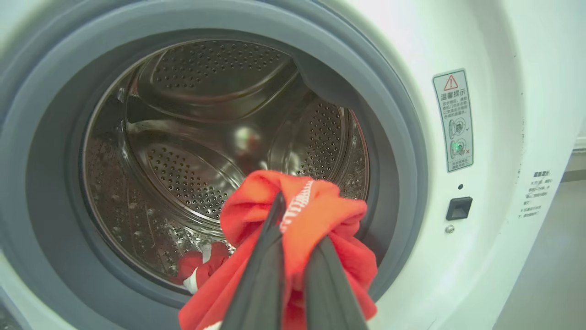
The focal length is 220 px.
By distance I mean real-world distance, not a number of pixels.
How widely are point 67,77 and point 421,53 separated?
21.9cm

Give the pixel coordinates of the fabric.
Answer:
(301, 206)

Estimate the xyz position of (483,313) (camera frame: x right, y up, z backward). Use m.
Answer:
(0.213, -0.154, -0.240)

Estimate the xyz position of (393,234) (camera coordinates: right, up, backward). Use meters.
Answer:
(0.088, -0.052, -0.197)

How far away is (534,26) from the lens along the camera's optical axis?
13.5 cm

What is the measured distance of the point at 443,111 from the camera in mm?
158

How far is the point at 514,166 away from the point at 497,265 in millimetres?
112

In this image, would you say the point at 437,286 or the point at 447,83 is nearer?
the point at 447,83

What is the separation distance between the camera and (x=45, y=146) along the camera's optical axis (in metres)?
0.156

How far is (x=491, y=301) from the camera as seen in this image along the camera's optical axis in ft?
0.766

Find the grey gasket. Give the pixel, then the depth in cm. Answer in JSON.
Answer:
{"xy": [398, 151], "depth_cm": 16.9}

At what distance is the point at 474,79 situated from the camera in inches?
5.88

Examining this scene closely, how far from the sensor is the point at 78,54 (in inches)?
4.80

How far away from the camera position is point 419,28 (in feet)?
0.432

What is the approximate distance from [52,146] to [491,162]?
1.142ft

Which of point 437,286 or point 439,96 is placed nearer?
point 439,96

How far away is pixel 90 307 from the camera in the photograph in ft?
0.610

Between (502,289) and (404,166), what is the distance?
0.648 ft

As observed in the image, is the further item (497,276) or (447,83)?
(497,276)
